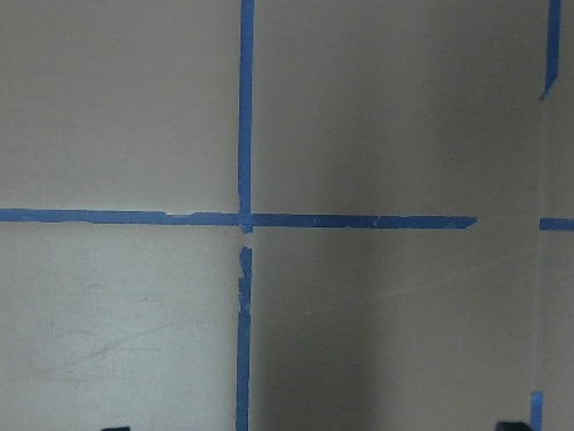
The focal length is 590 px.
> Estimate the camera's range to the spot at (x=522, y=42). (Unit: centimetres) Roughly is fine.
48 centimetres
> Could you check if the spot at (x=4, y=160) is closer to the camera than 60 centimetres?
yep
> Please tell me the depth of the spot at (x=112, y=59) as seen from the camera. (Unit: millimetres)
457 millimetres
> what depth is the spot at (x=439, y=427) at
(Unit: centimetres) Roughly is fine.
48 centimetres
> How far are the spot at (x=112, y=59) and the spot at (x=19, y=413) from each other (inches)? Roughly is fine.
11 inches
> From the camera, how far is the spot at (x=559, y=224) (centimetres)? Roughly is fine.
49 centimetres
